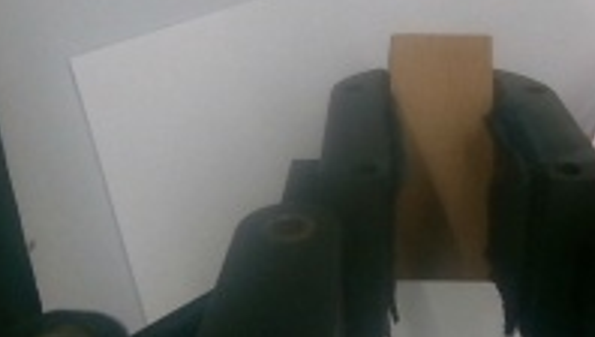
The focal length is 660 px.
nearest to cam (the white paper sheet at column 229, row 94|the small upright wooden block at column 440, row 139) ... small upright wooden block
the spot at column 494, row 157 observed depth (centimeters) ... 9
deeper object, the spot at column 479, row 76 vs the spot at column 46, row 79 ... spot at column 46, row 79
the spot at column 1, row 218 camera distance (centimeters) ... 14
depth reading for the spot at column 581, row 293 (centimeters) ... 8
